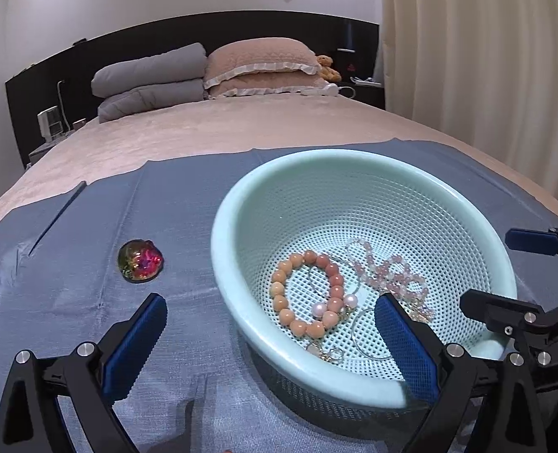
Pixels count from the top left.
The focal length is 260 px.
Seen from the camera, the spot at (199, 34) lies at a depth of 121.7 centimeters.
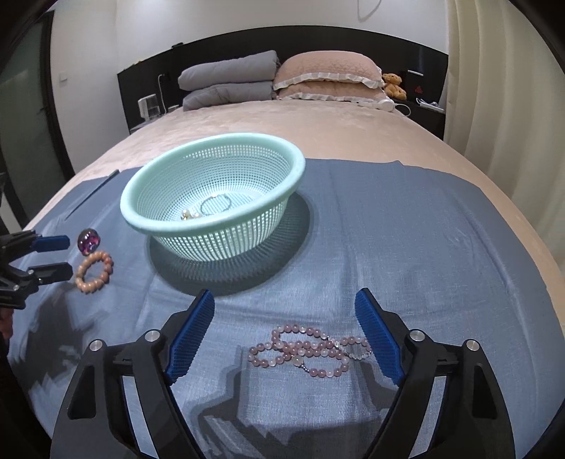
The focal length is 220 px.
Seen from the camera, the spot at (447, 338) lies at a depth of 12.9 centimeters.
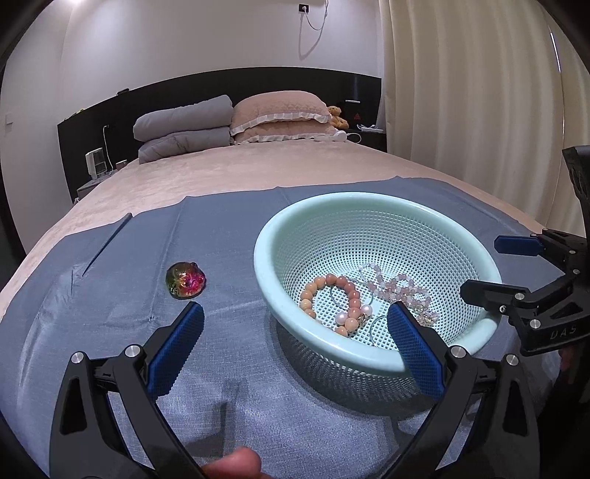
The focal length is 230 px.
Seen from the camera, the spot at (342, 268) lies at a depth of 24.3 centimeters.
